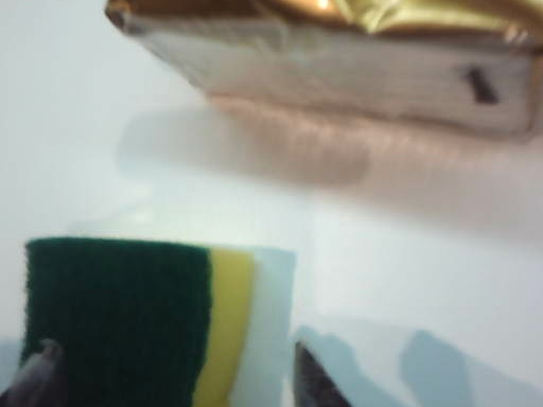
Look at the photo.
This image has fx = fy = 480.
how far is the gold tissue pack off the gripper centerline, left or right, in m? Right 0.047 m
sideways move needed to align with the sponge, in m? Left 0.013 m
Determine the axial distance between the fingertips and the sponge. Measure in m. Approx. 0.027 m
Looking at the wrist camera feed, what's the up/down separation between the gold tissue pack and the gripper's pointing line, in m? Up 0.054 m
